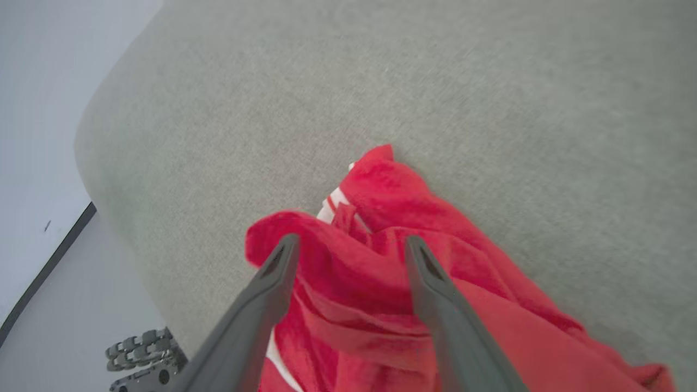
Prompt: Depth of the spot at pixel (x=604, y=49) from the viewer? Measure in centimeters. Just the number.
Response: 16.7

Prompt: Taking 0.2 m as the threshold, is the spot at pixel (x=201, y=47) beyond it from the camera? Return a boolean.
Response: true

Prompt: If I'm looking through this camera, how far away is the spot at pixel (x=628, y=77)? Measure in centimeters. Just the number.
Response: 15.7

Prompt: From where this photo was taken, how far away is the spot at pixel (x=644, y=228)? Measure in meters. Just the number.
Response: 0.133

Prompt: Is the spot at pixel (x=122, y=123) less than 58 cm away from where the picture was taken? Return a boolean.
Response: true

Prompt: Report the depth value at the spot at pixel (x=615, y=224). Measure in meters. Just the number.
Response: 0.137

